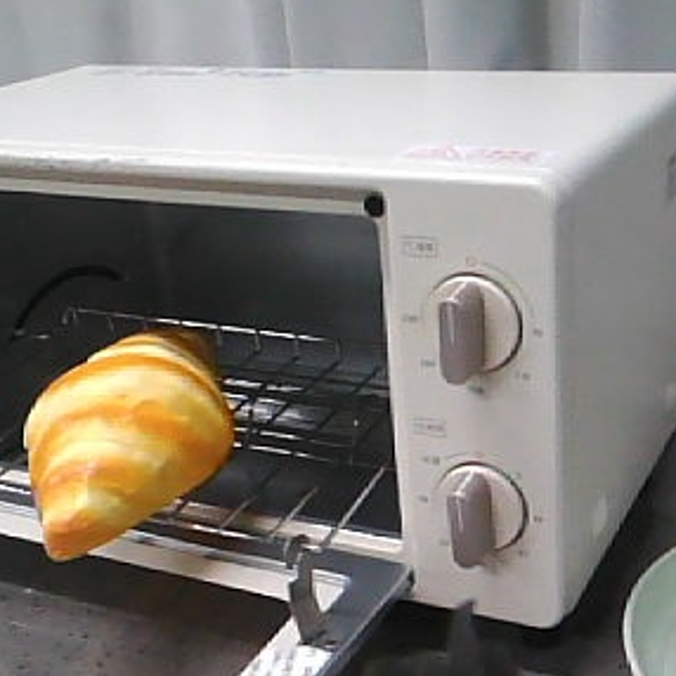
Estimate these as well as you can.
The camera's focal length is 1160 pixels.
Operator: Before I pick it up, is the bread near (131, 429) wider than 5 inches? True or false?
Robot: False.
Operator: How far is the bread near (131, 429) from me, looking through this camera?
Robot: Approx. 44.2 centimetres.
